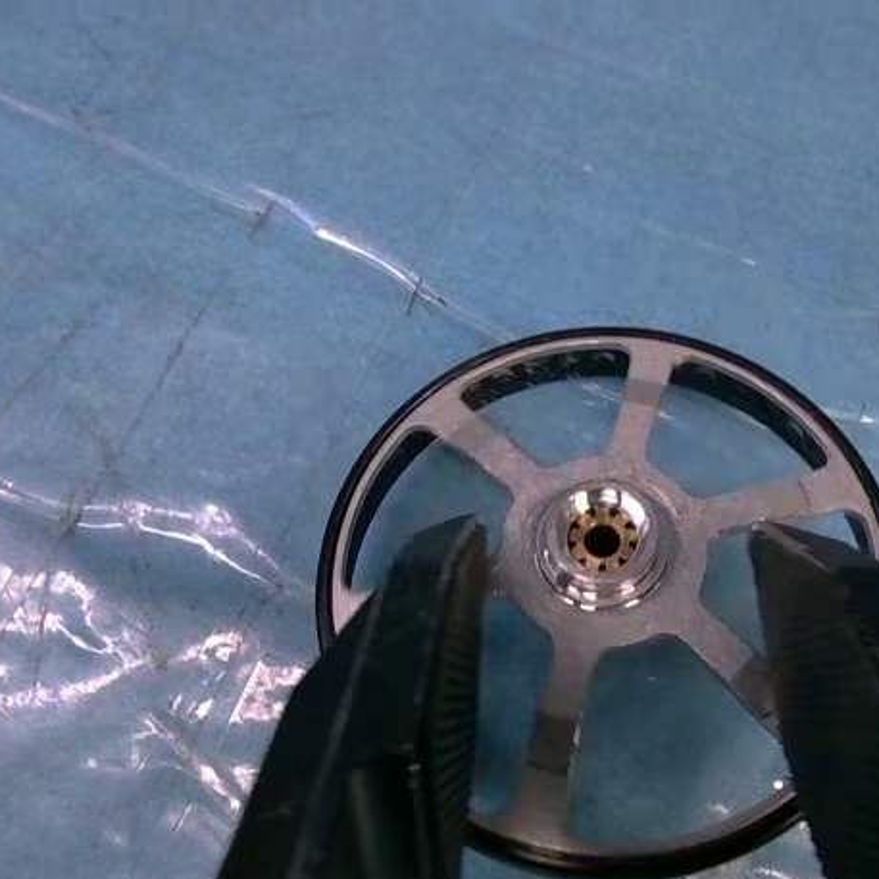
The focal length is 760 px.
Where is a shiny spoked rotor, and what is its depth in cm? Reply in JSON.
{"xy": [602, 547], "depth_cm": 11.3}
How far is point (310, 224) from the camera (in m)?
0.15
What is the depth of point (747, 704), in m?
0.10
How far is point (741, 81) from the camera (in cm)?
17.1
